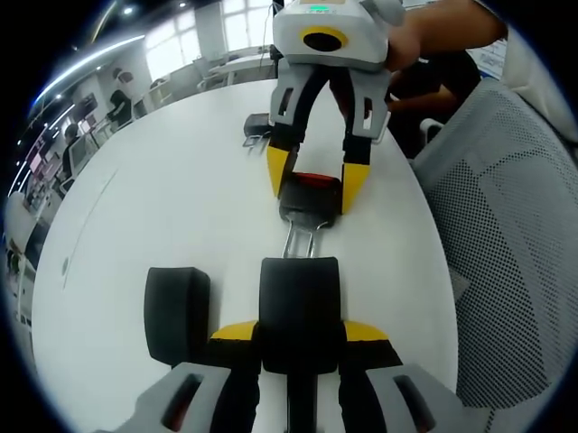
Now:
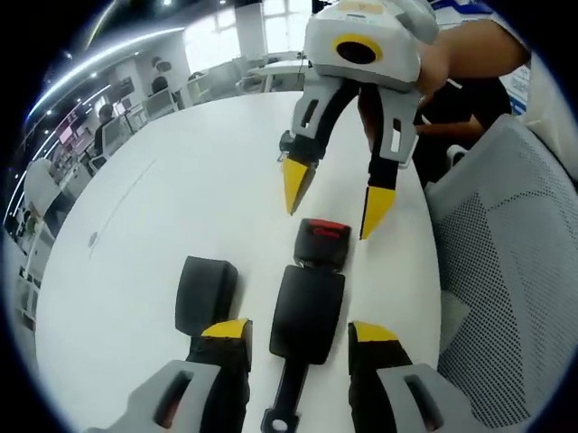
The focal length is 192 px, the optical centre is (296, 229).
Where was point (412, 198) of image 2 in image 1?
[397, 171]
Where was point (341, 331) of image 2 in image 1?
hidden
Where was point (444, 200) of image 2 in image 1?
[432, 170]
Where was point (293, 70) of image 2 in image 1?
[254, 65]
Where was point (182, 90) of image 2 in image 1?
[145, 99]
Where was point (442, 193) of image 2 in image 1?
[429, 163]
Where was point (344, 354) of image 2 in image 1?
hidden
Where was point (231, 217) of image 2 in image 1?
[196, 215]
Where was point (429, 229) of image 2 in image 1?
[421, 200]
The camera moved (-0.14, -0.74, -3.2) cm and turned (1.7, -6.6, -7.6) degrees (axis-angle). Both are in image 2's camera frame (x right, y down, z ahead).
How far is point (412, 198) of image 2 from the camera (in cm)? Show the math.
Same point in image 1: (397, 171)
Lens distortion: too large to triangulate
Estimated depth ~ 23.1 cm
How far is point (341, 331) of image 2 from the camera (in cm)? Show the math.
Same point in image 1: hidden, so can't triangulate
Estimated depth ~ 14.7 cm
